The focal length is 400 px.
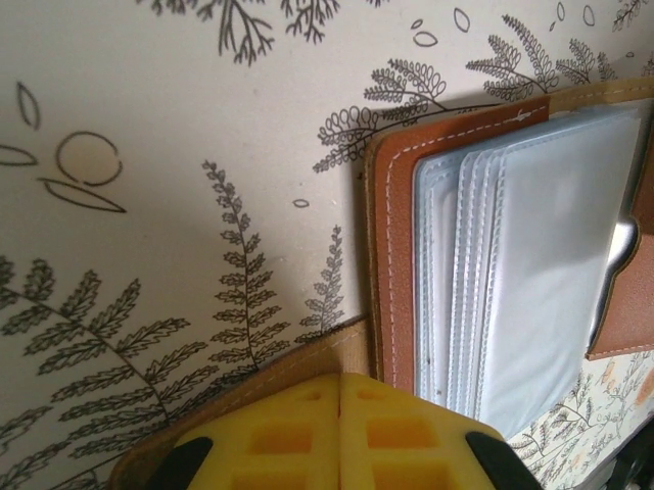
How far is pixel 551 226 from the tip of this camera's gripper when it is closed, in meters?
0.066

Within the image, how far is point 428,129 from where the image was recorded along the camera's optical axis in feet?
0.247

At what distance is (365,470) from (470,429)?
0.020 m

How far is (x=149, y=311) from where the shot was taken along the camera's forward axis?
0.064m

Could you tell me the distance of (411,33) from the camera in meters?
0.074

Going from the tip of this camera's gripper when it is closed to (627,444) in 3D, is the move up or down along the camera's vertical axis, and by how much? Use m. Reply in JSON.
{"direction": "down", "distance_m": 0.125}

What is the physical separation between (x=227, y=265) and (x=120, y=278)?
0.055 ft

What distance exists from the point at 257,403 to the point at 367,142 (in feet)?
0.178

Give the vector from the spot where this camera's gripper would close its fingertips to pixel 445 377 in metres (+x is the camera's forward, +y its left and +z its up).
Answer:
(0.009, -0.028, 0.000)

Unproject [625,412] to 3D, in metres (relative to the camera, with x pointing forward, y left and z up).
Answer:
(0.274, -0.206, -0.117)

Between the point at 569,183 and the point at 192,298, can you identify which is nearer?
the point at 192,298

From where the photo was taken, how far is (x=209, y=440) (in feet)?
0.208

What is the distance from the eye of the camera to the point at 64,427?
63 millimetres

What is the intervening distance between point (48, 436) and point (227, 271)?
0.037 meters

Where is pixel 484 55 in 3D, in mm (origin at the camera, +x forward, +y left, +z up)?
(86, -34, 41)

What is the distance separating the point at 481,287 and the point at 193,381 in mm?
66

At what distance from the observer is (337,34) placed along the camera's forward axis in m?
0.066

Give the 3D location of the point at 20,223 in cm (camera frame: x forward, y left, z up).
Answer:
(5.1, 4.0, 0.3)

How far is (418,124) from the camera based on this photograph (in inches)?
3.22

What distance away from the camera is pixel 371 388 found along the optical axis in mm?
81

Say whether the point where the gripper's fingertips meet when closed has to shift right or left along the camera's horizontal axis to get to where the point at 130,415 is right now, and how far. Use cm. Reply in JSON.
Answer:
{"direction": "left", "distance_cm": 3.6}

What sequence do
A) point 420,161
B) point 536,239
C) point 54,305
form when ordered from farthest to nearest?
1. point 536,239
2. point 420,161
3. point 54,305

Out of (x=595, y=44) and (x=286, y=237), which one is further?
(x=595, y=44)

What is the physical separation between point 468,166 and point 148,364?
0.069 metres

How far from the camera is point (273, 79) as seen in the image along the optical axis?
0.062 m

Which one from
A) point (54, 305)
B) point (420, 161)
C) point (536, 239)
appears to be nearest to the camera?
point (54, 305)

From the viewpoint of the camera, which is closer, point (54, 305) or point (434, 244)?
point (54, 305)
